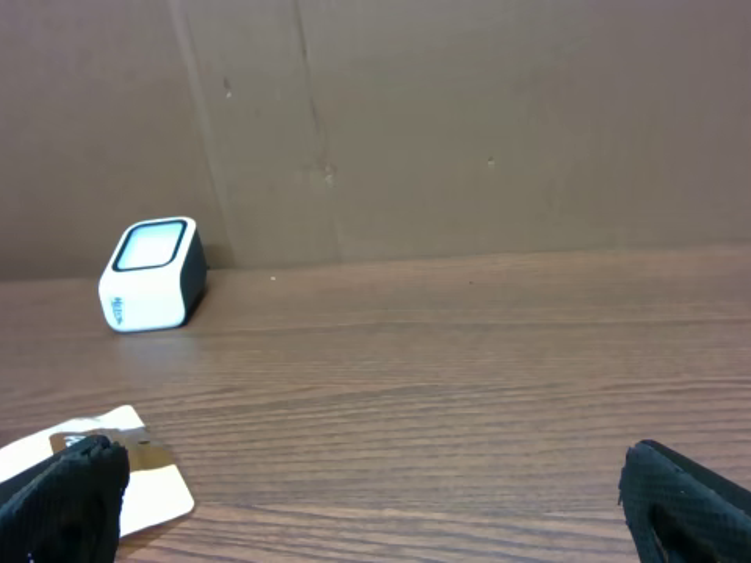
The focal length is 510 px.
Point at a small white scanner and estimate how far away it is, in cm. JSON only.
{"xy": [154, 280], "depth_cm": 52.7}
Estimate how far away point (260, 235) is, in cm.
66.0
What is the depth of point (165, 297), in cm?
53.1
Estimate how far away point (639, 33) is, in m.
0.498
